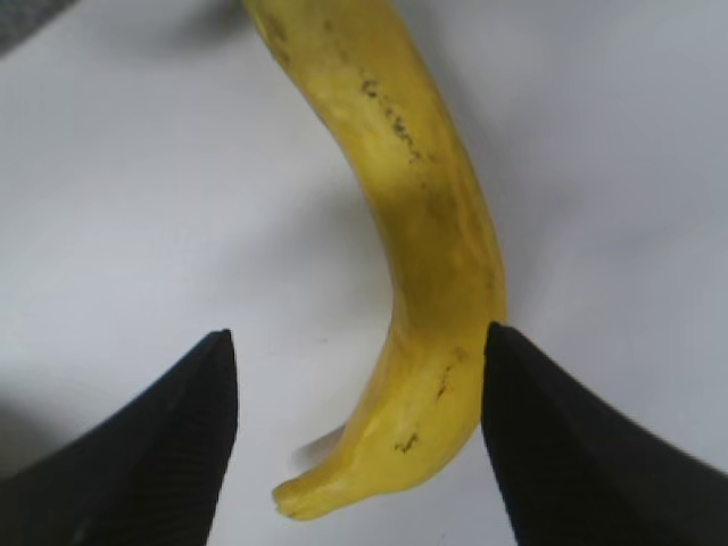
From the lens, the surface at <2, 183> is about 17.4 cm away.
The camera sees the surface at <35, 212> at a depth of 17.6 cm.
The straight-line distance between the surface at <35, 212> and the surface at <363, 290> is 10.7 cm.
